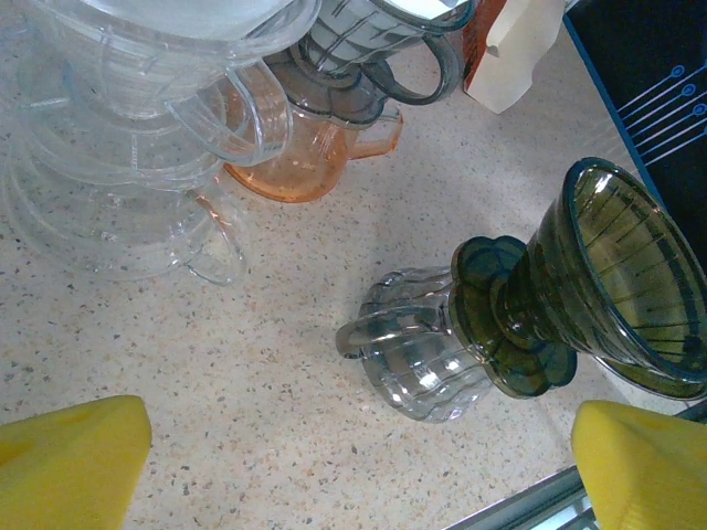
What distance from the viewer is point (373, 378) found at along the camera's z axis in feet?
0.899

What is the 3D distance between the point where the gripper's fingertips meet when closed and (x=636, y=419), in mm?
53

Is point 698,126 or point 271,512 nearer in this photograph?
point 271,512

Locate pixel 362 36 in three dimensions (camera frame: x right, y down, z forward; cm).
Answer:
(0.4, -10.6, 19.9)

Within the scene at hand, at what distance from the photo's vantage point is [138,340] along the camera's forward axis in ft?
0.765

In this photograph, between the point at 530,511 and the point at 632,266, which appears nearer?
the point at 632,266

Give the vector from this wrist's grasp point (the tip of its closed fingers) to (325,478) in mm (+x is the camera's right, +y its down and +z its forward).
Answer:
(-18, 93, 160)

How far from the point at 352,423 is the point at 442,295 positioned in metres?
0.104

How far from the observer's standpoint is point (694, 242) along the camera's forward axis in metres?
0.657

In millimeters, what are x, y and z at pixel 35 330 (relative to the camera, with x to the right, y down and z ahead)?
(-158, 33, 212)

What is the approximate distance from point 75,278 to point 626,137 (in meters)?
0.811

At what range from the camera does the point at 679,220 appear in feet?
2.207

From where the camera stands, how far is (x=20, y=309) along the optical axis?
21.2 cm

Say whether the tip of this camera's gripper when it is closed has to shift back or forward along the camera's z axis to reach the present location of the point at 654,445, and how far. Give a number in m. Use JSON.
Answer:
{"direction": "back", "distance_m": 0.024}

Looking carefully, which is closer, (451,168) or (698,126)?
(451,168)

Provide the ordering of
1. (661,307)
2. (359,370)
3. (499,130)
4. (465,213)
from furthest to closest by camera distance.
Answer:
(499,130)
(465,213)
(359,370)
(661,307)

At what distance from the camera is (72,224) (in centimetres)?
23.9

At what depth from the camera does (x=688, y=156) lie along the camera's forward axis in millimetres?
661

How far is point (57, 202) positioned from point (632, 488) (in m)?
0.281

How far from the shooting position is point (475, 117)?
0.492m

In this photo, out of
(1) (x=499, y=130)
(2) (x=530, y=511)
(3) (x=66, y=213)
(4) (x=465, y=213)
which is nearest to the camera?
(3) (x=66, y=213)

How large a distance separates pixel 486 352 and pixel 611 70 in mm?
769

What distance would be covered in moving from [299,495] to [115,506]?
7.16 inches

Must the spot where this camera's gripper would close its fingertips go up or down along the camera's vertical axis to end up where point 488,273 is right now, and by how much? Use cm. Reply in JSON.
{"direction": "up", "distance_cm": 2.9}

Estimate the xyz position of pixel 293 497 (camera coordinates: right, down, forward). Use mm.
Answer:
(-34, 131, 240)

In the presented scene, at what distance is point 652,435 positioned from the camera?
7.2 cm

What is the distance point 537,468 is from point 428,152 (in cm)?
29.3
